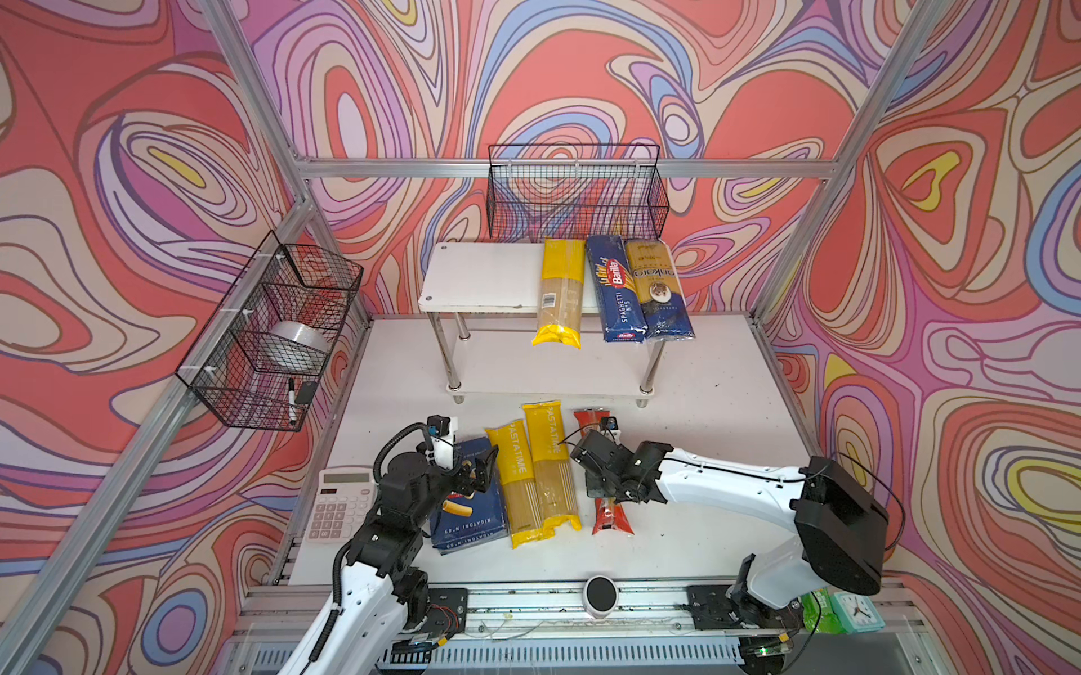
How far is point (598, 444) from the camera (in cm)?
66.4
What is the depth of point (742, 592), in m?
0.651
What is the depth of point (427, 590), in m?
0.683
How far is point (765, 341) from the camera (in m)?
1.251
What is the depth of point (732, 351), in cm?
117.0
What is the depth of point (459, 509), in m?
0.806
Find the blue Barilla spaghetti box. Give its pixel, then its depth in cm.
(624, 320), 69.0 cm
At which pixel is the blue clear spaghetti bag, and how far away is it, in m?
(666, 318), 0.706 m
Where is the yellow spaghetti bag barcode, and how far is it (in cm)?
(560, 315), 70.9 cm
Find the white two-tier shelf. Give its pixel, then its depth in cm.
(486, 349), 110.8 cm
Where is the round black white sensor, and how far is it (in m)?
(601, 593), 0.724 m
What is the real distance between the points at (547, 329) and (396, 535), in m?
0.383
